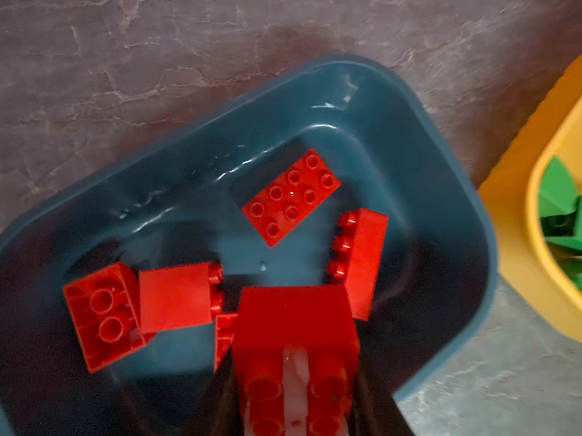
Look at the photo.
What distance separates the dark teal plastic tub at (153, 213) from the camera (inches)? about 7.5 in
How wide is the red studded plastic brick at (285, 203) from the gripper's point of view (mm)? about 31 mm
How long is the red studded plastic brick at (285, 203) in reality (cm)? about 6.2 cm
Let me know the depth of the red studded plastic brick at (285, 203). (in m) about 0.190 m
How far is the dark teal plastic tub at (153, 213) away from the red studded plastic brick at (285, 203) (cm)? about 8.9 cm
